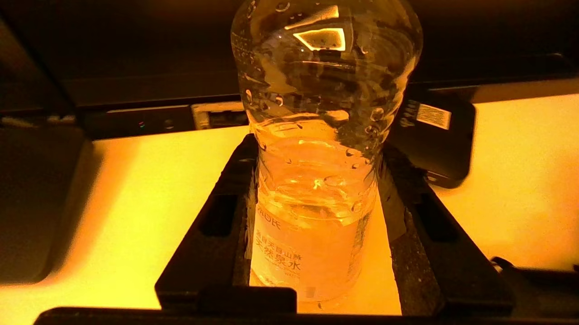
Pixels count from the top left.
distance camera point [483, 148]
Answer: 25.0 centimetres
